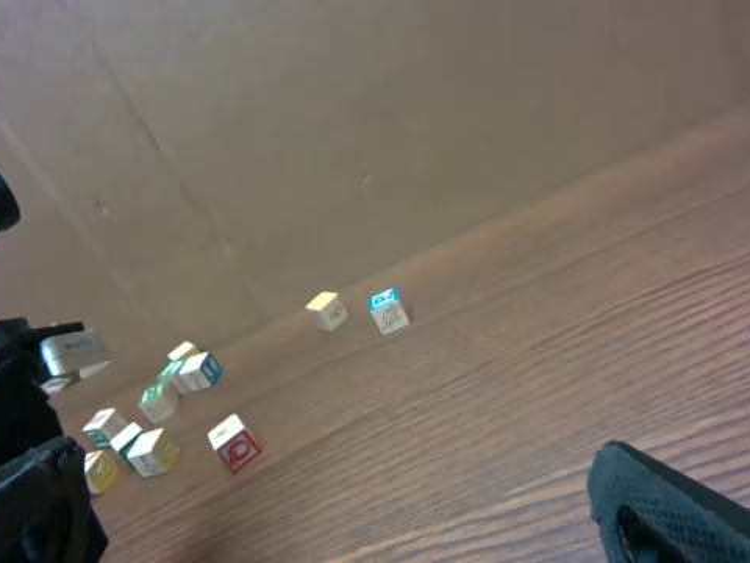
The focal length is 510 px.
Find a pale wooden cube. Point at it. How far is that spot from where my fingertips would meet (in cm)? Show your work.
Where the fingertips would meet: at (349, 465), depth: about 9.5 cm
Pale wooden cube: at (155, 451), depth: about 46.8 cm
Forward = object depth - fingertip depth = 46.8 - 9.5 = 37.3 cm
Right of the fingertips: about -18.1 cm
Down from the fingertips: about 12.5 cm
Straight-line distance = sqrt(forward^2 + right^2 + down^2) = sqrt(37.3^2 + (-18.1)^2 + 12.5^2) = 43.3 cm
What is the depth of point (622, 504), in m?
0.08
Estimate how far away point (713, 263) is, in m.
0.37
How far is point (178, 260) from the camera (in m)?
0.63
